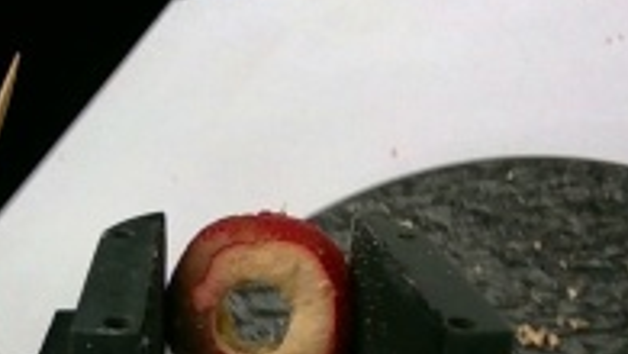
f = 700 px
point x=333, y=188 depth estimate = 30 centimeters
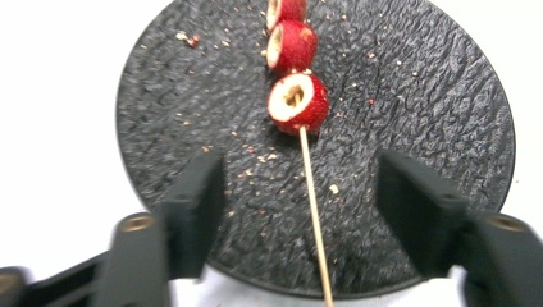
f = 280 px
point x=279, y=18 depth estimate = 16 centimeters
